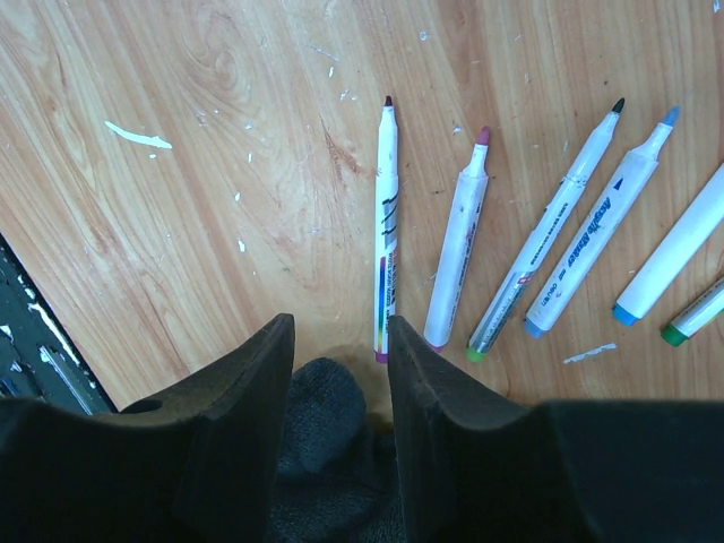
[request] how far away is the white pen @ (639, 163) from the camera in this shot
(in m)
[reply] I'd estimate 0.175 metres.
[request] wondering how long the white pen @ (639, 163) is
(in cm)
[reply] That's around 11.1 centimetres.
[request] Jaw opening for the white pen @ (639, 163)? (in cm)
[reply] It's about 1.2 centimetres across.
